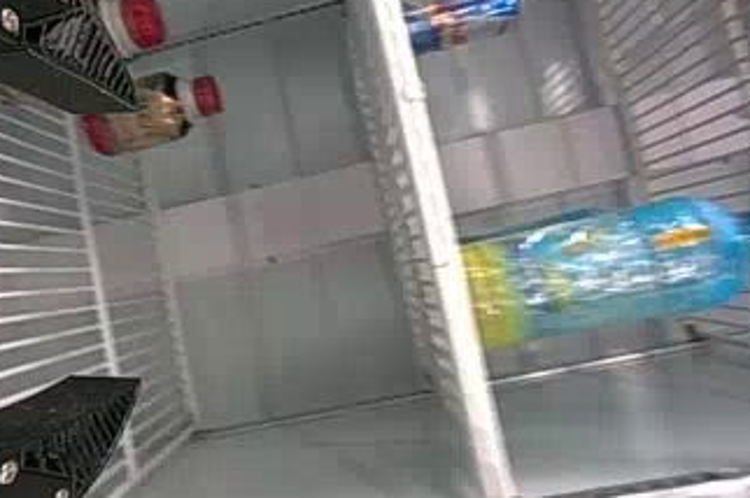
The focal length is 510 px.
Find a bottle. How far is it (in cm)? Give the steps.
Pixel: (651, 261)
Edge pixels: (627, 213), (650, 318)
Size in pixels = √((650 − 627)² + (318 − 213)²) = 107 px
Real size ≈ 6.0 cm
Distance = focal length × real size ÷ size in pixels = 510 × 6.0 ÷ 107 = 28.6 cm
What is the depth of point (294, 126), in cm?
62.8
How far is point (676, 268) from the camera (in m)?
0.271
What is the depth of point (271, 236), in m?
0.606
